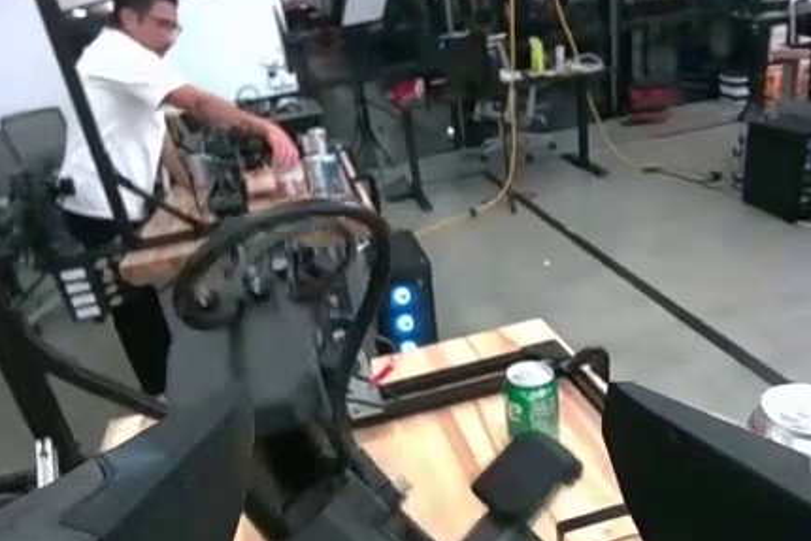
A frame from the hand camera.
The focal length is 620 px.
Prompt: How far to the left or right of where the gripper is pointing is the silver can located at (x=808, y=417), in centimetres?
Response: 25.1 right

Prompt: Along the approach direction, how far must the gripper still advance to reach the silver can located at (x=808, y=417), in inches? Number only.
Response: 9.2

